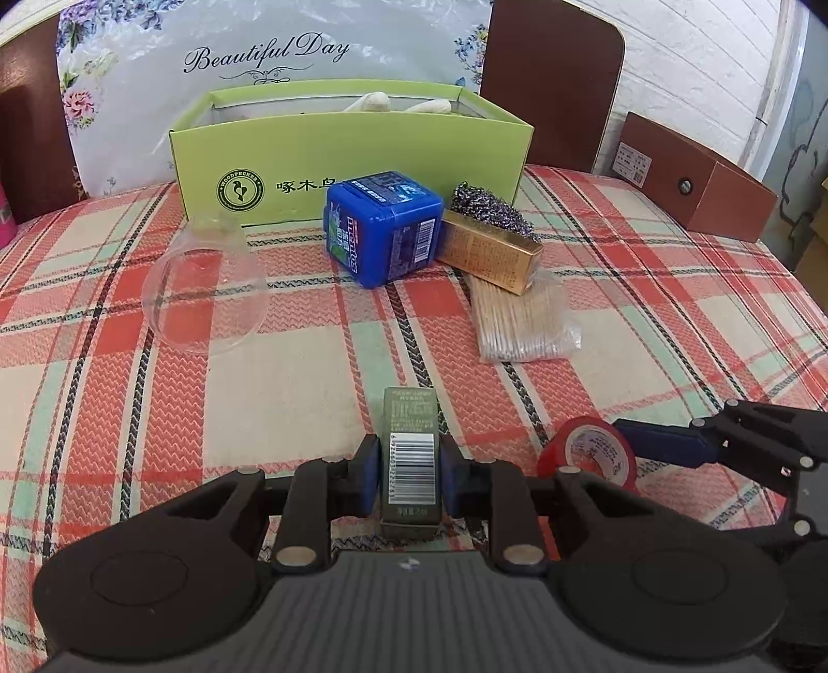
Could you tell me whether the blue carton would fit into a gap 4.4 inches wide? Yes or no?
=> Yes.
